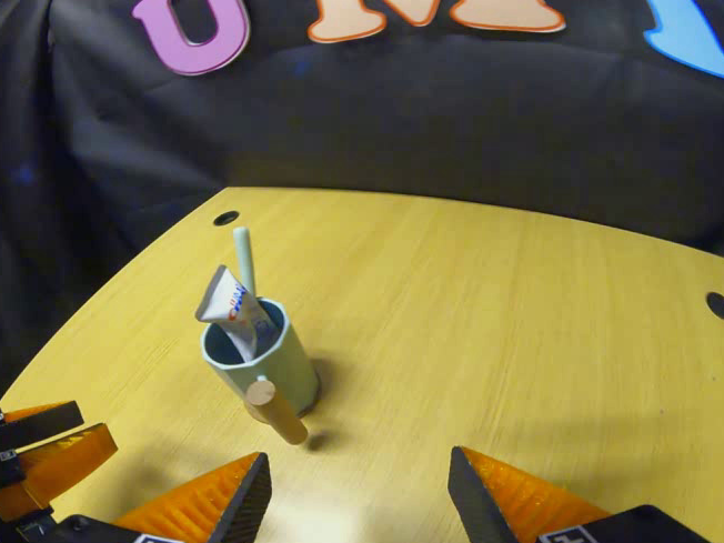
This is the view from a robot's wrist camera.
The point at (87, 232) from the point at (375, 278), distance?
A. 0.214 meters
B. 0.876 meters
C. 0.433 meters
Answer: B. 0.876 meters
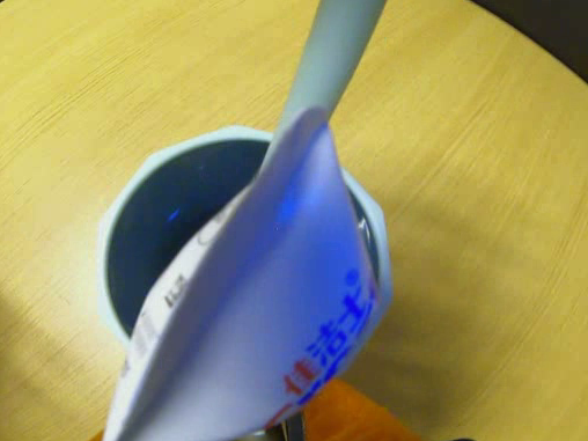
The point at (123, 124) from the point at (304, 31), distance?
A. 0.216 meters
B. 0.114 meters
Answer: A. 0.216 meters
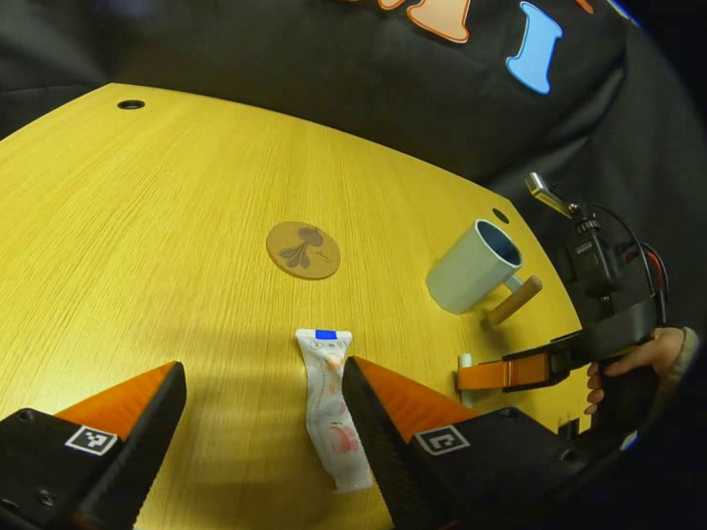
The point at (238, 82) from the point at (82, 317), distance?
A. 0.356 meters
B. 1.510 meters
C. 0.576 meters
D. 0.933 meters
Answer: C. 0.576 meters
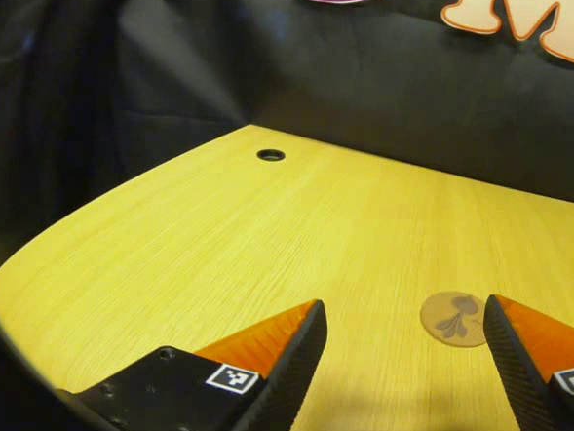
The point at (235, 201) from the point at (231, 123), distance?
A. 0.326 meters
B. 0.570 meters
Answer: A. 0.326 meters
